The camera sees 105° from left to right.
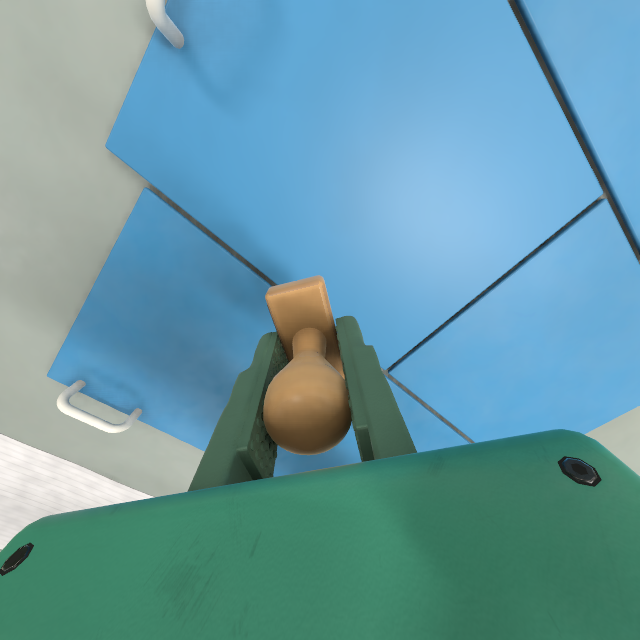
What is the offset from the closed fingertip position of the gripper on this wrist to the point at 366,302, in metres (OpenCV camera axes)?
(0.046, -0.022, 0.069)

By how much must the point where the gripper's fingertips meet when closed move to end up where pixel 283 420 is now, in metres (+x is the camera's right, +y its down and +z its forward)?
(-0.006, 0.024, -0.073)

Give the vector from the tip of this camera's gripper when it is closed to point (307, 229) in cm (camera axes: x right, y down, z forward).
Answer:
(-0.5, -7.6, 4.1)

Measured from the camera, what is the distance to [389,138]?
0.535 ft

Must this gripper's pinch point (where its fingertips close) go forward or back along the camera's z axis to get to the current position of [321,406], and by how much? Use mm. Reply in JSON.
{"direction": "back", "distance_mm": 73}

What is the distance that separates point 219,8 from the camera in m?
0.135

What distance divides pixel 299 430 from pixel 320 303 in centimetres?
6.1

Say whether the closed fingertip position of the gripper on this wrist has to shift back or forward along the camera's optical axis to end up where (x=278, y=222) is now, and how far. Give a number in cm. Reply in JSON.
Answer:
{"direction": "forward", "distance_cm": 3.9}

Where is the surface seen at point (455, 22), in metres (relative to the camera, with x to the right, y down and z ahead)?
(0.078, -0.172, 0.140)

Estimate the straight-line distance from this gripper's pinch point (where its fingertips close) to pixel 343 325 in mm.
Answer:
33

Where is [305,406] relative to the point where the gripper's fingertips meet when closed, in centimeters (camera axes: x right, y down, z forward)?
(0.1, 2.0, -7.4)

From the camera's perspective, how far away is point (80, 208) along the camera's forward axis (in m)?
0.182

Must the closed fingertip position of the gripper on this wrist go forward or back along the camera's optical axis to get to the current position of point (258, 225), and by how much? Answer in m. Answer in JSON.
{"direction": "forward", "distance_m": 0.039}

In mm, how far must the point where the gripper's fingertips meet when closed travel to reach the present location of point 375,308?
92

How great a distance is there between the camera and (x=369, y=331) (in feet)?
0.749

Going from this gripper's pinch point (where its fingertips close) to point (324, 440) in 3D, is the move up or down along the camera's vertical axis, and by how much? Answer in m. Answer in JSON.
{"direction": "down", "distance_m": 0.031}

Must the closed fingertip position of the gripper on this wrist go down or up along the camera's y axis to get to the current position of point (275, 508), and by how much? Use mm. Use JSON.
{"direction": "down", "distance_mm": 25}

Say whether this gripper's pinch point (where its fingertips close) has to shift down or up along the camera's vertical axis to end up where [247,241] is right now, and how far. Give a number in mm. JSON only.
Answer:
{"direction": "up", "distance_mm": 68}
